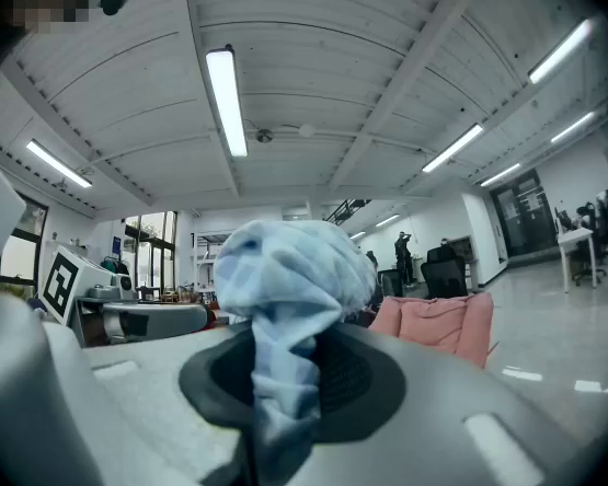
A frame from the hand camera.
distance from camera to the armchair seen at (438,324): 2.2 ft.
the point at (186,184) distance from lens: 8.6 ft.
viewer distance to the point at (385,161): 9.4 ft.
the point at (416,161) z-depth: 9.5 ft.
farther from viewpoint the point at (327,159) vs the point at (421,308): The point at (327,159).
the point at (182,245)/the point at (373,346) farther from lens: The point at (182,245).
